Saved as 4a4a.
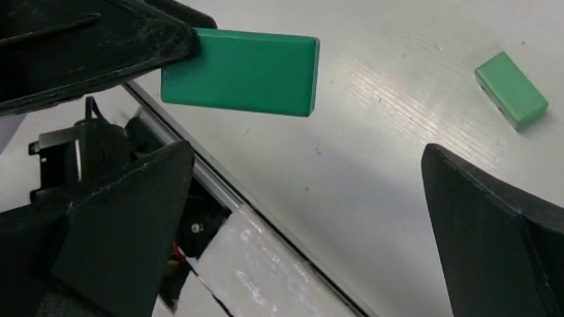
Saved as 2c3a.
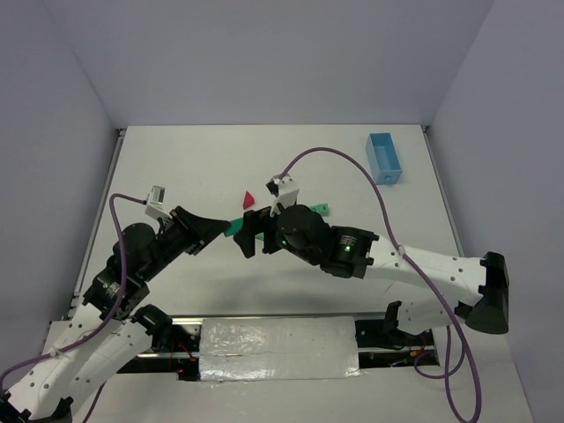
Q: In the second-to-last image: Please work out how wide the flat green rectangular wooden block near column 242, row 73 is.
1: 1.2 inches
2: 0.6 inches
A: 1: 1.2 inches
